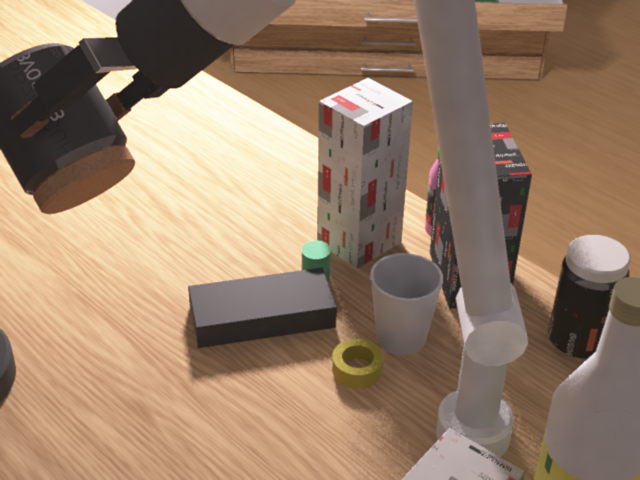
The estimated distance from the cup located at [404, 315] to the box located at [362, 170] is 16.6 cm.
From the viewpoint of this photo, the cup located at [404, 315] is 100.0 cm away.
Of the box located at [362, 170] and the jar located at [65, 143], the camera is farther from the box.
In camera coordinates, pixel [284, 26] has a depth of 281.0 cm.
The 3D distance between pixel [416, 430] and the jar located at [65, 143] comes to 45.1 cm.
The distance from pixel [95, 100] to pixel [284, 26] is 214.4 cm.
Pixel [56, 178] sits 70.3 cm from the camera.
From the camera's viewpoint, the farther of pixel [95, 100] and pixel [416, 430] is pixel [416, 430].
